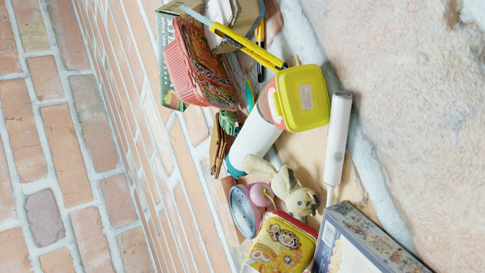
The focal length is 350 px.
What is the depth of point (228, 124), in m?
0.740
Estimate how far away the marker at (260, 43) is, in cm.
61.7
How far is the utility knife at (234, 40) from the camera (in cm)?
56.9
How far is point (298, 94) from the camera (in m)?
0.476
